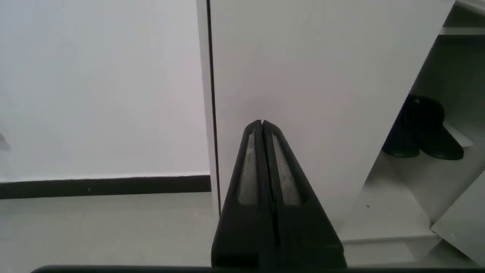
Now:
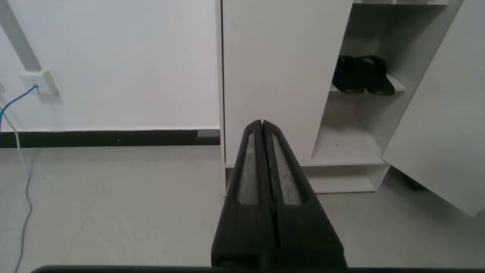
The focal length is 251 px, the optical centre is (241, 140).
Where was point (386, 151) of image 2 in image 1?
[439, 223]
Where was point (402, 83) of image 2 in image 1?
[468, 137]
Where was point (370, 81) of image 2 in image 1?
[425, 135]
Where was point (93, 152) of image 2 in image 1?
[57, 205]
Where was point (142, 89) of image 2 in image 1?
[112, 131]
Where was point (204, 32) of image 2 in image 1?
[190, 62]
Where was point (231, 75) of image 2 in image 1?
[225, 150]
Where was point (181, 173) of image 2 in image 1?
[166, 235]
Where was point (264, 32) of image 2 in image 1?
[280, 90]
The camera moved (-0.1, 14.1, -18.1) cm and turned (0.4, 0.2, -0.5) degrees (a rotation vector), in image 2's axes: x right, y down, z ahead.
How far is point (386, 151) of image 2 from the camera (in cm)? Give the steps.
Match in image 1: (439, 223)
Lens distortion: small
Corrected for the turn = (439, 223) rotated by (-0.4, -0.2, 0.5) degrees = (437, 226)
Shift in y = 226 − 151 = 75 px
Pixels from centre = 226 − 140 = 86 px
Depth = (focal length × move down − pixels from centre × move ahead) ÷ shift = (251 × 14.1 − 86 × (-18.1)) ÷ 75 = (3539.1 − (-1556.6)) ÷ 75 = 5095.7 ÷ 75 = 67.9 cm
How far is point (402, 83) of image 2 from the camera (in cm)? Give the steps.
Match in image 1: (468, 137)
Lens distortion: small
Corrected for the turn = (468, 137) rotated by (-0.4, -0.2, 0.5) degrees = (466, 141)
Shift in x = 466 − 402 = 64 px
Pixels from centre = 466 − 241 = 225 px
Depth = (focal length × move right − pixels from centre × move ahead) ÷ shift = (251 × (-0.1) − 225 × (-18.1)) ÷ 64 = (-25.1 − (-4072.5)) ÷ 64 = 4047.4 ÷ 64 = 63.2 cm
